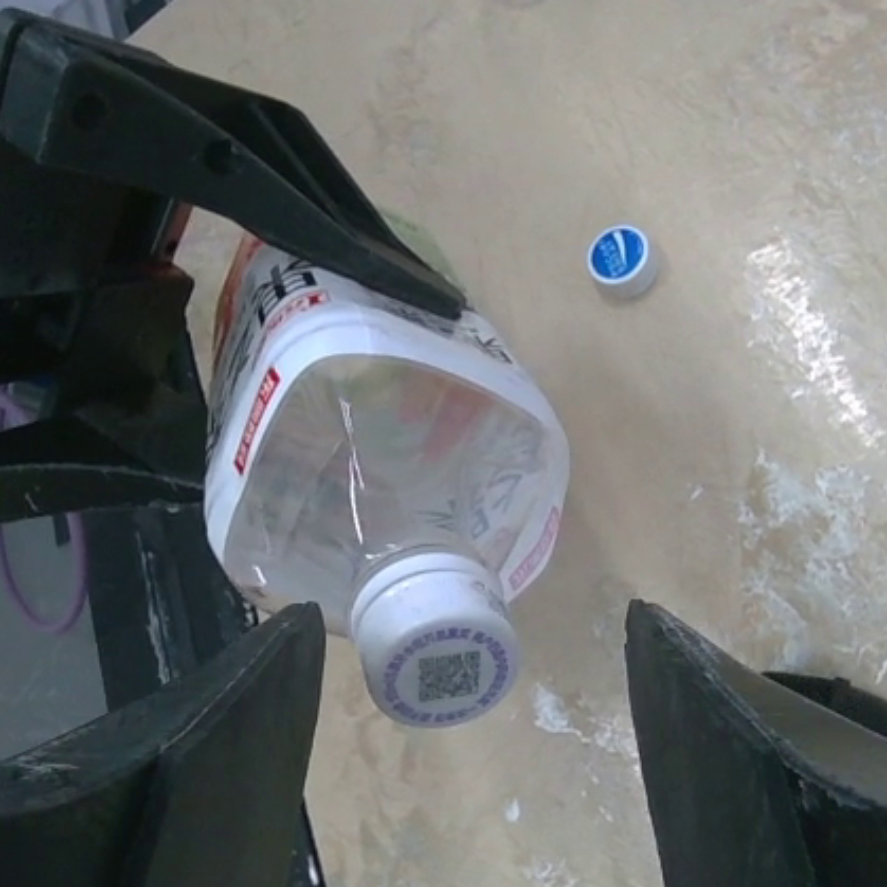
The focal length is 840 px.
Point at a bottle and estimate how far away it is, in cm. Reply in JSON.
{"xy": [388, 460], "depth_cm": 17.3}
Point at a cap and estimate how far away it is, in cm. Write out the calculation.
Pixel: (430, 629)
Opposite edges: (407, 557), (462, 721)
Size in the image = √((462 - 407)² + (721 - 557)²) = 173 px
True size ≈ 3.3 cm
Depth = focal length × true size / size in the image = 840 × 3.3 / 173 = 16.0 cm
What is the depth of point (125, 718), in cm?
9.3
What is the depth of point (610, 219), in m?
0.400
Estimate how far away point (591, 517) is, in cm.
37.8
